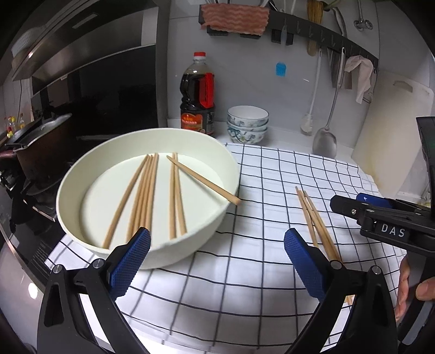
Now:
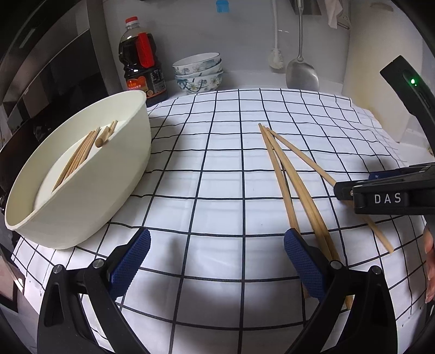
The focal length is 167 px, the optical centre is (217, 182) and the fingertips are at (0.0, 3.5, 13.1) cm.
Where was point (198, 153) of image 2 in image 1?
[256, 205]
